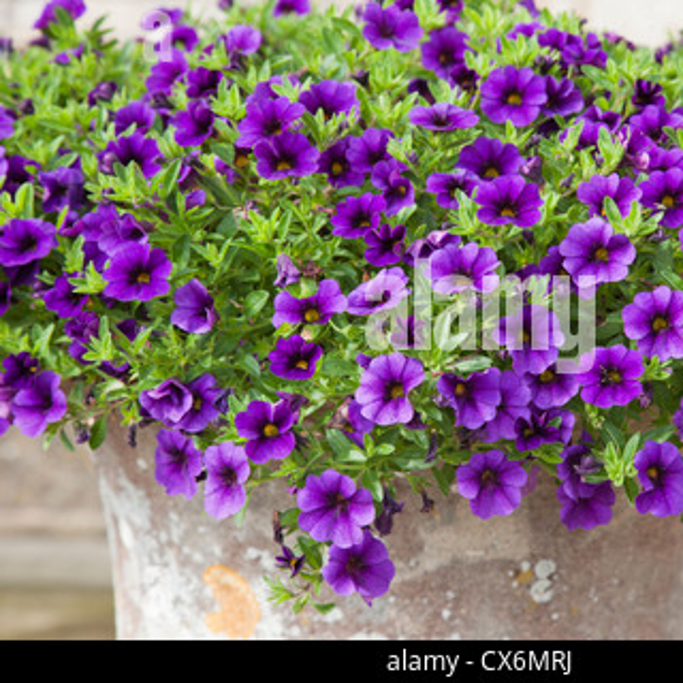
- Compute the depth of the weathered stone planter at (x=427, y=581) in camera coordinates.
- 710 millimetres.
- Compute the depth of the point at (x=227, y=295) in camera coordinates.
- 683 millimetres.
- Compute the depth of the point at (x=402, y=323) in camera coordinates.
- 632 millimetres.
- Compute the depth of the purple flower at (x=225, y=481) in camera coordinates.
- 650 millimetres.
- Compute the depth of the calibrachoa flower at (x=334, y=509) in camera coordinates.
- 638 millimetres.
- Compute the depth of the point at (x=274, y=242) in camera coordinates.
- 655 millimetres.
